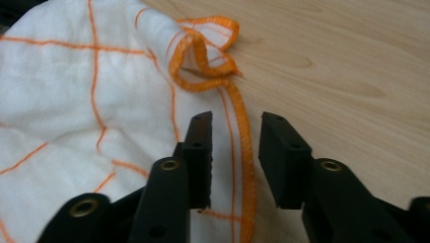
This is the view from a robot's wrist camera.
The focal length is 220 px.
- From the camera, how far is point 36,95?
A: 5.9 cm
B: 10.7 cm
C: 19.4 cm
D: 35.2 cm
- B
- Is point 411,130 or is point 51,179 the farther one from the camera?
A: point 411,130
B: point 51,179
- A
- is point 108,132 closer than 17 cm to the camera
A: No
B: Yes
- B
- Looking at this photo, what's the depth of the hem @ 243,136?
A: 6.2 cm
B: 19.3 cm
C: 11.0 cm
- C
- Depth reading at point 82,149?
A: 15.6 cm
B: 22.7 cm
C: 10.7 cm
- C
